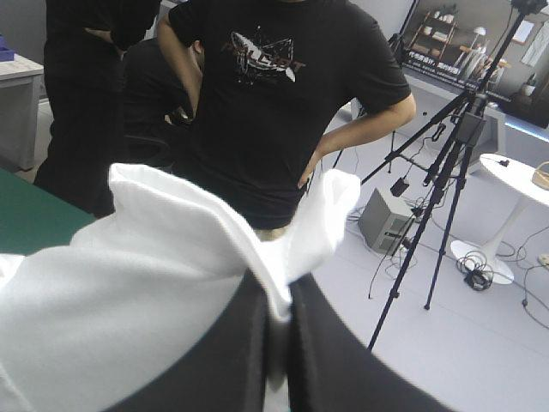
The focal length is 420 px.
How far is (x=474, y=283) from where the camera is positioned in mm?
2740

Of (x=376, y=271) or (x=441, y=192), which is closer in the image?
(x=441, y=192)

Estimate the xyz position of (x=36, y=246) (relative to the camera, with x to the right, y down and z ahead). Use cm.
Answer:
(-46.9, 12.0, 84.6)

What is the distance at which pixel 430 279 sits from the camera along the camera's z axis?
263.5 centimetres

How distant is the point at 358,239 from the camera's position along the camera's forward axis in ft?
9.261

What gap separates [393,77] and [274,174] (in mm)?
376

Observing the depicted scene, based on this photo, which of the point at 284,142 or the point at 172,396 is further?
the point at 284,142

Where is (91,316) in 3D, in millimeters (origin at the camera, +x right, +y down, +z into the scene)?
(-60, 43, 141)

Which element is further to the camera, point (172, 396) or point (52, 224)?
point (52, 224)

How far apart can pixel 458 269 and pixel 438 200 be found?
1.411 meters

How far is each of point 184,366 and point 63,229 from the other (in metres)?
0.951

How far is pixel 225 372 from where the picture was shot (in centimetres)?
7.0

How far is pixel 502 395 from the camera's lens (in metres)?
1.961

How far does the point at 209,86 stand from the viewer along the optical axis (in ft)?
3.481

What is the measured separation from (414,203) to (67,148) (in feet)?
7.443

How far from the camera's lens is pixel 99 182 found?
1.545 meters

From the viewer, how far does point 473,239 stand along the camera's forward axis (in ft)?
10.371

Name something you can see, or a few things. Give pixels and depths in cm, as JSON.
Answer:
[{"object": "white T-shirt", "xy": [128, 283], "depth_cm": 13.6}]
